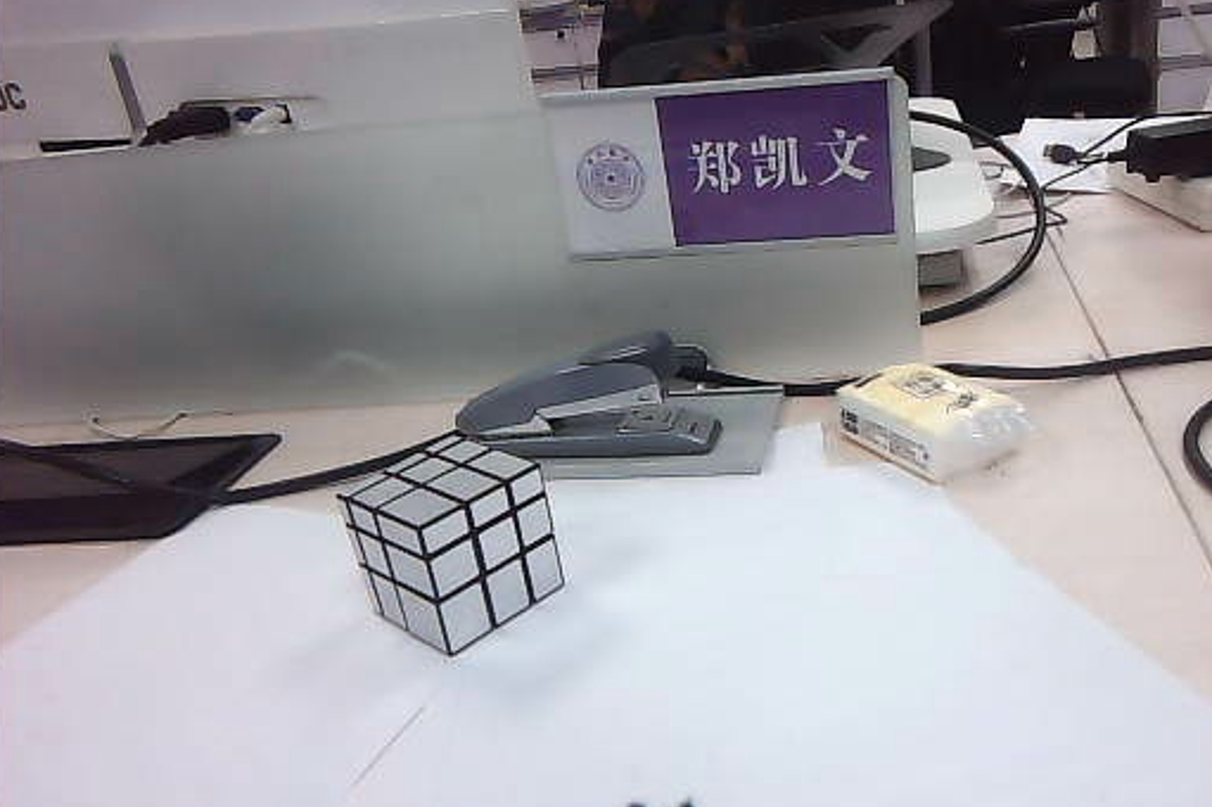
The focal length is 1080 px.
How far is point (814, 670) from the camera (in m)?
0.385
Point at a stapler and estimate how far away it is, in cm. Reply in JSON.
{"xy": [594, 404], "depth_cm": 55.0}
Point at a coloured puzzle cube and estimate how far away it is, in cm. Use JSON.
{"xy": [451, 532], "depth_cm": 40.5}
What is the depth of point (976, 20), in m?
3.284
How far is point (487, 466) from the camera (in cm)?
43.3
